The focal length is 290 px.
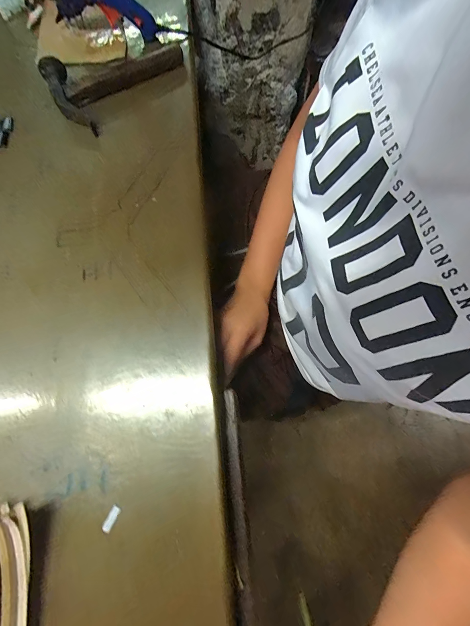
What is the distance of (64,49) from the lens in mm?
427

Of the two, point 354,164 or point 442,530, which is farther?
point 442,530

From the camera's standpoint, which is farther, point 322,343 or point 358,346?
point 322,343

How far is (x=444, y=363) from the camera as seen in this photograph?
158 mm

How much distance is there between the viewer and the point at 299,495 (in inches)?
35.78

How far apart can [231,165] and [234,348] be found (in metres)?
0.581

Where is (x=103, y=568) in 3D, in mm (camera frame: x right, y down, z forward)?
(-114, 220, 253)

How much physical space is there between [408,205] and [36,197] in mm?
403

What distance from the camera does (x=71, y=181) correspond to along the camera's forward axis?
38.2cm

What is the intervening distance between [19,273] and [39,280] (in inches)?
0.77

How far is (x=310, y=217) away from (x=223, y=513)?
0.280m

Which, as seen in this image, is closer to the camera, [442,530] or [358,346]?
[358,346]

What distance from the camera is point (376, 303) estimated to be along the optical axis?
18.6cm

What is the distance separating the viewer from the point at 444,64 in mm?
153

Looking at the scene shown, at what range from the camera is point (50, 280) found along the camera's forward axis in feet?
1.136

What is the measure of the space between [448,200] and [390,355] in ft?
0.293

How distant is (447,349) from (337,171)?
0.142 metres

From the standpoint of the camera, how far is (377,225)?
0.651 ft

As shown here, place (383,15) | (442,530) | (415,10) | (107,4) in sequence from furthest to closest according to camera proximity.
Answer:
1. (107,4)
2. (442,530)
3. (383,15)
4. (415,10)

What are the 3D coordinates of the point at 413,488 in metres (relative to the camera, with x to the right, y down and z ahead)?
(0.540, 0.531, 0.888)

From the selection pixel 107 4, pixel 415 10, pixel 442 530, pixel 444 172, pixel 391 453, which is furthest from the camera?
pixel 391 453

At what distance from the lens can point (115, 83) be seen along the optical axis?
408 millimetres

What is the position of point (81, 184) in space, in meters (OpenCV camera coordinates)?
(-0.199, -0.167, 0.381)
